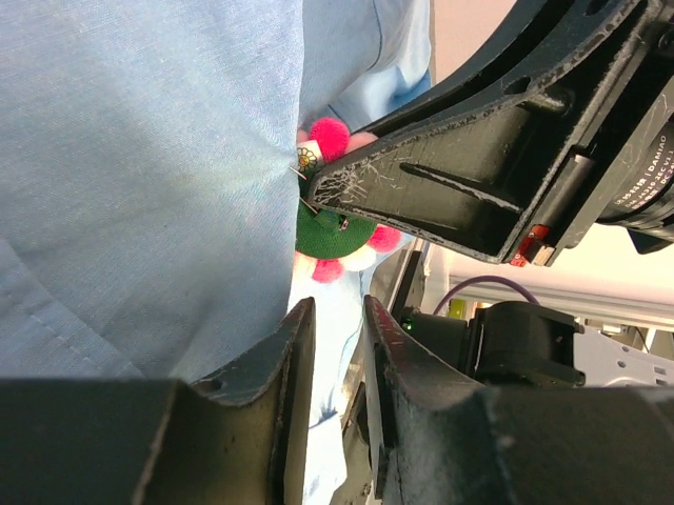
- Given that the shirt @ 147,158 won't move, must the brooch @ 335,226 go left or right to reach it? Answer in JSON.
- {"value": "left"}
- Measured from the camera, is the brooch @ 335,226 farther or closer than the shirt @ 147,158? Answer in JSON.
- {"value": "farther"}
